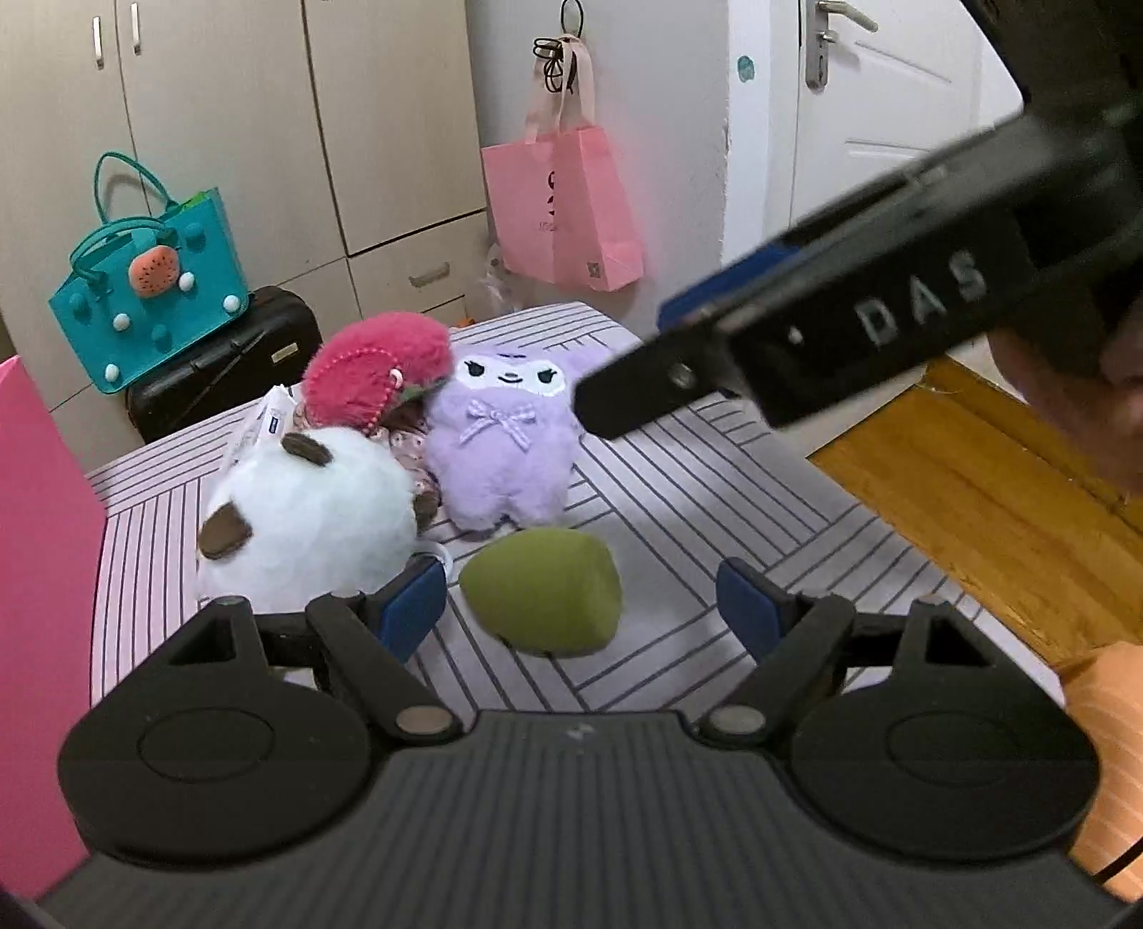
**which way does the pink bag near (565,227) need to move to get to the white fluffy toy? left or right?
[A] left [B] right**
A

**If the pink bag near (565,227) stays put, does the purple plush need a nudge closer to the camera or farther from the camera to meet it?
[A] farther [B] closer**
A

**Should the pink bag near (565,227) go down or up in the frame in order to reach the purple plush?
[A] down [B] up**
A

